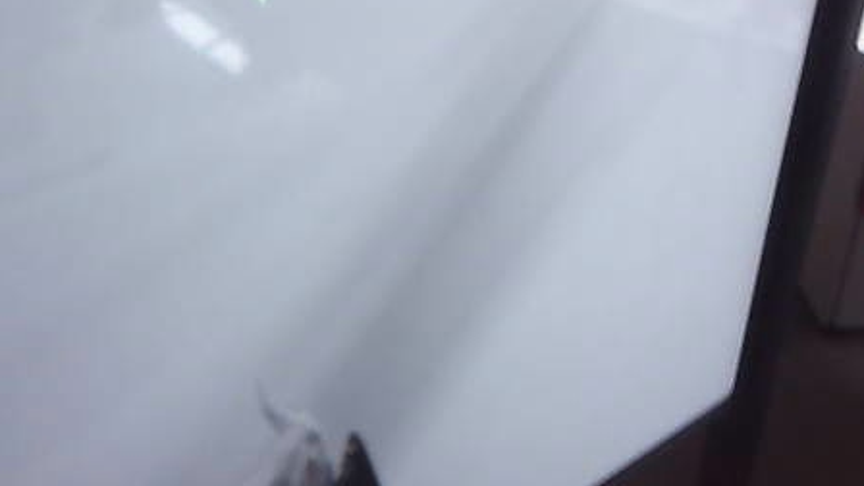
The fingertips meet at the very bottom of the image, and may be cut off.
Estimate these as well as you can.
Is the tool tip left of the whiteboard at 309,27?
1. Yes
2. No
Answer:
2. No
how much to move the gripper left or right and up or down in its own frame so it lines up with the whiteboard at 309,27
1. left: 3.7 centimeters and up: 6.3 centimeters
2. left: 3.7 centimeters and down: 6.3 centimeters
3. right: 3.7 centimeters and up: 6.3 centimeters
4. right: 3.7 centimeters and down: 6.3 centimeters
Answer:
2. left: 3.7 centimeters and down: 6.3 centimeters
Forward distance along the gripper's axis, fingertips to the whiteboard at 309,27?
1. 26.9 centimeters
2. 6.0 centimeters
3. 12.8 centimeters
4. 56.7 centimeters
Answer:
1. 26.9 centimeters
